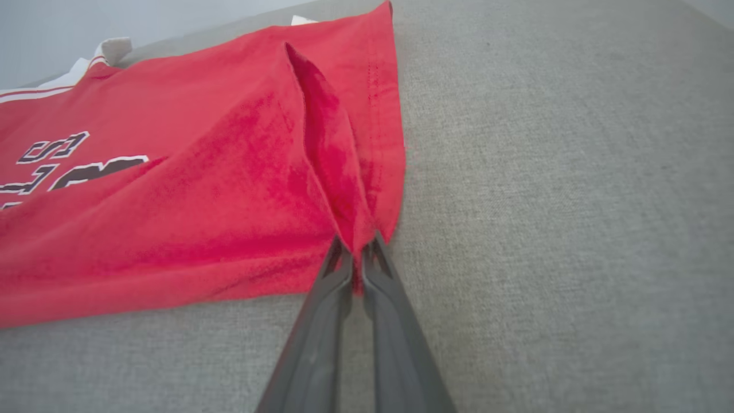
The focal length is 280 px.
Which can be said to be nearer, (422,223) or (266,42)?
(422,223)

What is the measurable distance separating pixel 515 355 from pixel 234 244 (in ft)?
0.39

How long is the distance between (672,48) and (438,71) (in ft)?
0.46

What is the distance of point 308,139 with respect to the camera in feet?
0.46

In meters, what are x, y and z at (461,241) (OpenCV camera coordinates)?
(0.038, 0.005, 0.112)

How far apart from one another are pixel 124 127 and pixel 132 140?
2.3 centimetres

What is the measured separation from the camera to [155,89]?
0.21 m

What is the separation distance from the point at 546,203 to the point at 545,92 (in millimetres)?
72

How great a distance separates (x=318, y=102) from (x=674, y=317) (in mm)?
173

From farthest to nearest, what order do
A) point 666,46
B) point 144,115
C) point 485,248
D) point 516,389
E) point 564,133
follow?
point 144,115, point 666,46, point 564,133, point 485,248, point 516,389

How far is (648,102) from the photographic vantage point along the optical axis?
0.442ft

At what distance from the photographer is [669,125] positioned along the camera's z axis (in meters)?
0.13

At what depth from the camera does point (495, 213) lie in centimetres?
11.6

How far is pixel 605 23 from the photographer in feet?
0.57

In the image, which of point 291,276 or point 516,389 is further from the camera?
point 291,276

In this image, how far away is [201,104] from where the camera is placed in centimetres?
19.0

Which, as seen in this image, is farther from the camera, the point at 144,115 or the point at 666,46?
the point at 144,115

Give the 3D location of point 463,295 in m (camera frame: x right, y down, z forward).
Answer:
(0.035, 0.024, 0.102)

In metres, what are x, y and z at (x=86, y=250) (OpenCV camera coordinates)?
(-0.134, 0.011, 0.129)

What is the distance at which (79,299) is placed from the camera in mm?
124

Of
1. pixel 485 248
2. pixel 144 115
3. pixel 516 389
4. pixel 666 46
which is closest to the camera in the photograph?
pixel 516 389

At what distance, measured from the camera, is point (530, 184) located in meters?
0.12

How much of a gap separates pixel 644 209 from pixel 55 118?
1.276 ft
